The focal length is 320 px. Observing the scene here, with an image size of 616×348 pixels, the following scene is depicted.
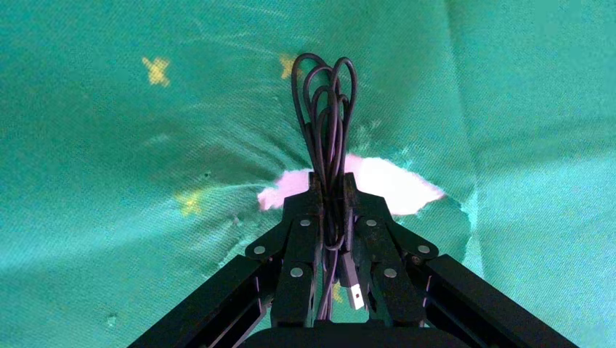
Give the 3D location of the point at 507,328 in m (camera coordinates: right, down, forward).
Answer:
(0.045, 0.035, 0.072)

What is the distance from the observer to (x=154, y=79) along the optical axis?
154 mm

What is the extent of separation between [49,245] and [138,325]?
0.058m

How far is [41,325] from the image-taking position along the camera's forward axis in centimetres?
15.3

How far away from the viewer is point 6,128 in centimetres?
14.6

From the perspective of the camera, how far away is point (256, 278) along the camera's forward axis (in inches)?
3.68

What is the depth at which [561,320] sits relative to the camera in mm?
197

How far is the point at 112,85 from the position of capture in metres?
0.152

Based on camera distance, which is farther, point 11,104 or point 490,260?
point 490,260

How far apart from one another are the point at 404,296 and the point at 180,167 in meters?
0.124

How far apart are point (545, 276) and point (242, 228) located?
0.610 ft

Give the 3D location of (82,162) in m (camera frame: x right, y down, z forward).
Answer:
(-0.110, -0.007, 0.152)

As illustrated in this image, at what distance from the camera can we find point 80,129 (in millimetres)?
151

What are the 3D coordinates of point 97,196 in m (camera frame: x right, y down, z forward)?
(-0.104, 0.009, 0.154)

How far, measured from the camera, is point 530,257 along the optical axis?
0.625 ft

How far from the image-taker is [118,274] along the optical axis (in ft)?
0.515

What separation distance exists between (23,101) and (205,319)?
14.7 cm

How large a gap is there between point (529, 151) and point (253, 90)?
16.2cm

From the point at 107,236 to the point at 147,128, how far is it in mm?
57
